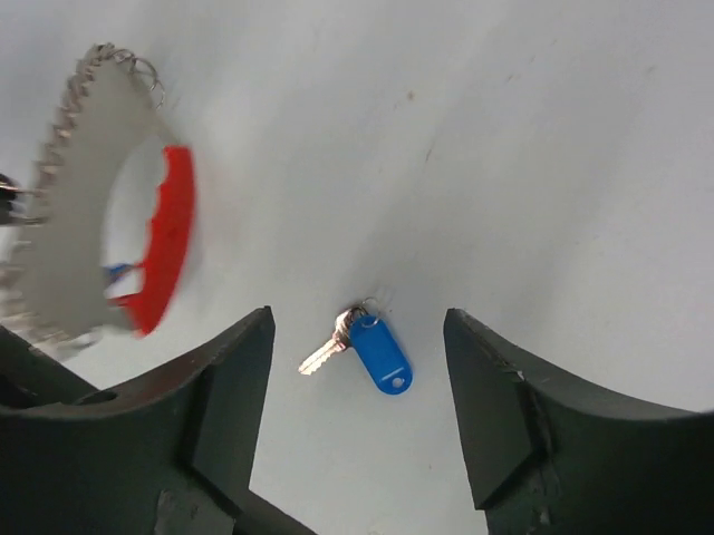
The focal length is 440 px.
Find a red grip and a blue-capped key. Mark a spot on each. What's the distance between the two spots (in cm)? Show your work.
Red grip: pixel (172, 222), depth ≈ 24.3 cm
Blue-capped key: pixel (383, 357), depth ≈ 24.4 cm
Difference in the image plane ≈ 14.0 cm
Depth difference = 24.4 − 24.3 = 0.1 cm
Straight-line distance = √(difference in the image plane² + depth difference²) = √(14.0² + 0.1²) = 14.0 cm
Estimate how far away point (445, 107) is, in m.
0.254
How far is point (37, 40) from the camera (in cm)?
28.4
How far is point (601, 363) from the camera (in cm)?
23.8
